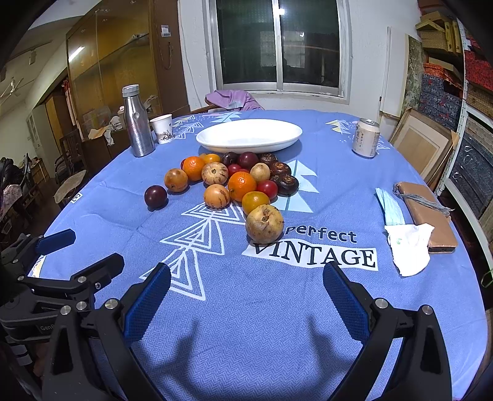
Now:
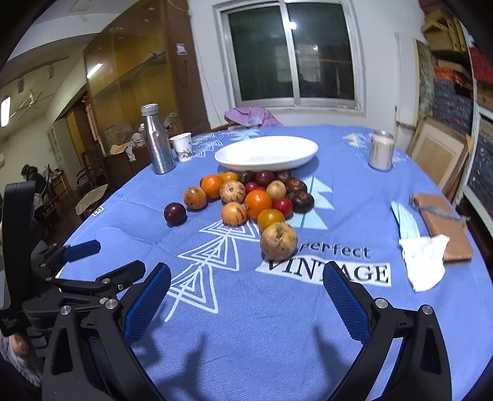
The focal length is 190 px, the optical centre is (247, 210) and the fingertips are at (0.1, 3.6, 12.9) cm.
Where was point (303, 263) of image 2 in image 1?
[290, 246]
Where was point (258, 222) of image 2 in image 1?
[243, 205]
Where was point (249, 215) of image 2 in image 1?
[232, 197]
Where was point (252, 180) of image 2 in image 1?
[234, 162]
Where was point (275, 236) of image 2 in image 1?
[261, 219]
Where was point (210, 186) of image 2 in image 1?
[192, 168]
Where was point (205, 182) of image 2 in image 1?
[186, 164]
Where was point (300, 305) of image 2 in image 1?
[289, 289]
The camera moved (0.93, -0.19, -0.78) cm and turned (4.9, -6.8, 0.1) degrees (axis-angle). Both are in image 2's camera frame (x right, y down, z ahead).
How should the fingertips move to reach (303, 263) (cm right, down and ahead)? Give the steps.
Same point in image 1: (290, 246)
Lens distortion: too large to triangulate
Estimated depth ≈ 20.9 cm
Right of the camera ≈ 6.5 cm
Down from the camera ≈ 6.2 cm
From the fingertips = (right, down, depth) − fingertips = (6.5, 6.2, 20.9) − (0.1, 3.6, 12.9) = (6.4, 2.6, 8.0) cm
If I closed now, would that point be between the fingertips? no
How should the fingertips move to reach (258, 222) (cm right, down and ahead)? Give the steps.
Same point in image 1: (243, 205)
Lens distortion: small
With the camera's turn undone = (243, 205) rotated by (-4.9, 6.8, -0.1) degrees = (266, 221)
Shift in x = 266 − 258 = 8 px, too small to triangulate
Estimated depth ≈ 26.5 cm
Right of the camera = (x − centre x) × depth / focal length = (258 − 247) × 26.5 / 190 = 1.5 cm
Down from the camera = (y − centre y) × depth / focal length = (222 − 210) × 26.5 / 190 = 1.7 cm
From the fingertips = (right, down, depth) − fingertips = (1.5, 1.7, 26.5) − (0.1, 3.6, 12.9) = (1.4, -1.9, 13.6) cm
If I closed now, would that point be between the fingertips? no
